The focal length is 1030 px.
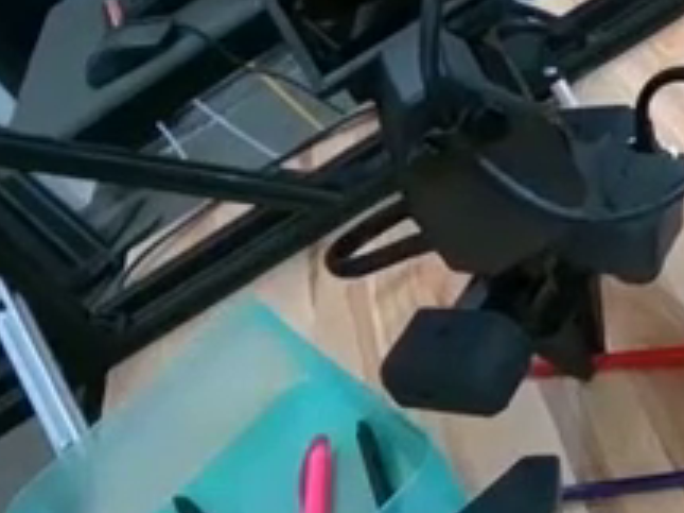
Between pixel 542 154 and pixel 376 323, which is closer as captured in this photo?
pixel 542 154

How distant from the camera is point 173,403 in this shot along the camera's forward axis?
66.1cm

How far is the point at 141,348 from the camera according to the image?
2.844 feet

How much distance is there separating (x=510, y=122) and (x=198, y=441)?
1.286ft

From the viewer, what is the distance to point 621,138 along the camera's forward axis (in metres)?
0.36

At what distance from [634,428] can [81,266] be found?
1.844 feet

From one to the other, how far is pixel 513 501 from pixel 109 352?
2.642ft

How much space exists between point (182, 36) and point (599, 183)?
934 millimetres

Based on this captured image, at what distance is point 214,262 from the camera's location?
875 mm

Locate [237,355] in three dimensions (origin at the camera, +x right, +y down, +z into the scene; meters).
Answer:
(-0.061, 0.062, 0.667)

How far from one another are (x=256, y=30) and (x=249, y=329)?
2.043 ft

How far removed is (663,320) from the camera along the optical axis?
52.1cm

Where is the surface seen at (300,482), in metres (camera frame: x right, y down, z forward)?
(-0.021, 0.126, 0.586)

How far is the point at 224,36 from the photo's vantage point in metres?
1.21

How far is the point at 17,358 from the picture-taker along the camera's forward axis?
0.81 metres

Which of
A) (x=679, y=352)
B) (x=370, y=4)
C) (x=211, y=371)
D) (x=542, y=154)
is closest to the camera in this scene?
(x=542, y=154)

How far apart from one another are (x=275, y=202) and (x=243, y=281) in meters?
0.07

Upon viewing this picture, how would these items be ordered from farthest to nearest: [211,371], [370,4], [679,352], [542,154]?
[211,371] > [679,352] > [370,4] > [542,154]

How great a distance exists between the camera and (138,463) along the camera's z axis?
66.2cm

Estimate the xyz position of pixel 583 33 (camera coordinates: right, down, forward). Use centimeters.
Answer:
(18.8, -17.4, 79.2)

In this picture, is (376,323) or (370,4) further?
(376,323)

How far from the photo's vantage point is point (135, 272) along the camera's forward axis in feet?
3.17
